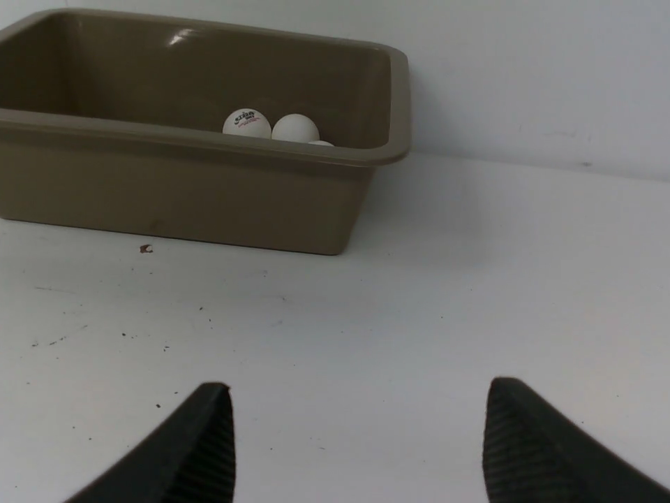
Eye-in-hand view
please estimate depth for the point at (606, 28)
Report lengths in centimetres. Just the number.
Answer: 51.6
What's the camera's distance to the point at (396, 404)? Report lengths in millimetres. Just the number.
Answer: 325
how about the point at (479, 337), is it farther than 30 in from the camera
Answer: no
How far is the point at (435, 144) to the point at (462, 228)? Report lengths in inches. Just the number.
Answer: 5.2
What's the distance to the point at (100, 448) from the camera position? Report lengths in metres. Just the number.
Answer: 0.287
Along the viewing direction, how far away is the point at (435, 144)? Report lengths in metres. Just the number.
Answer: 0.586
